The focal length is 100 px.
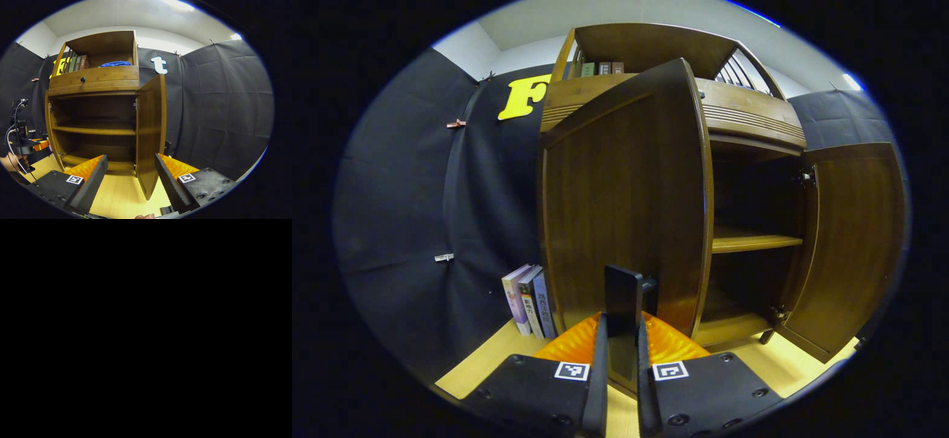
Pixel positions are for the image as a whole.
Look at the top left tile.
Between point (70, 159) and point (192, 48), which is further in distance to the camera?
point (192, 48)

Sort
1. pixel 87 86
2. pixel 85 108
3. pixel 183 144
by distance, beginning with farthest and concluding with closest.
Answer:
pixel 183 144
pixel 85 108
pixel 87 86

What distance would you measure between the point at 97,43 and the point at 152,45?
31.76 inches

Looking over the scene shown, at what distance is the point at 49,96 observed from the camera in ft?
1.17

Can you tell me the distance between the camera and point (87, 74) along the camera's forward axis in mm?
414

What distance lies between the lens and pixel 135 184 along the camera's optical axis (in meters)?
0.43

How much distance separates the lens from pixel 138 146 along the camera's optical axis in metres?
0.44

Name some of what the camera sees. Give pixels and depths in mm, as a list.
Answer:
- blue cloth (116, 63): 517 mm
- dark knob (82, 80): 393 mm
- brown wooden shoe cabinet (92, 88): 420 mm

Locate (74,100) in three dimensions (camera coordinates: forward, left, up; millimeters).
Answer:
(712, 645, 100)

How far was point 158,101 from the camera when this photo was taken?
8.15 inches

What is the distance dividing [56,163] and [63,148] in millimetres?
230

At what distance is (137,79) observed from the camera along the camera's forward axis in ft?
1.51

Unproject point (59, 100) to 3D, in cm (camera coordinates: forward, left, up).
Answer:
(48.0, 59.5, 7.9)

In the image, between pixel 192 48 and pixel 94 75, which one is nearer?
pixel 94 75

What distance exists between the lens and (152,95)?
0.24 meters

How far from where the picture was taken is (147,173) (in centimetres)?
26.3

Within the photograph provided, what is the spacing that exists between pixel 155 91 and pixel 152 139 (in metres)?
0.14

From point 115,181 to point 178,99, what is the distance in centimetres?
112.2
